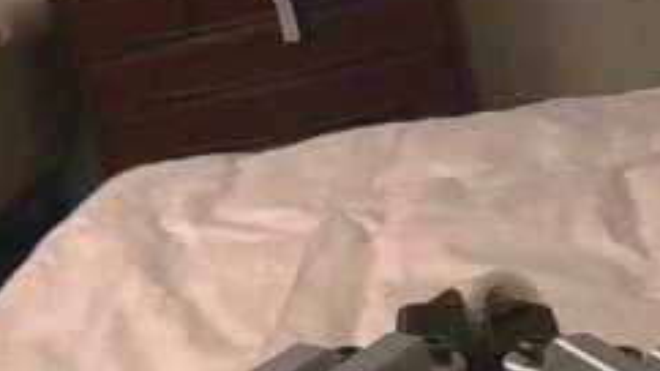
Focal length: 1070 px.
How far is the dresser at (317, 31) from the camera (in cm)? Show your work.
Real span ≈ 117.0 cm
Endpoints: (71, 77), (455, 6)
Span in the image = √((455 - 71)² + (77 - 6)²) = 391 px
Distance from the camera = focal length × real span / span in the image = 1070 × 117.0 / 391 = 320.2 cm
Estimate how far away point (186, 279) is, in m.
1.227
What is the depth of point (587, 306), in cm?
93.7
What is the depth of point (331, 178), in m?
1.490
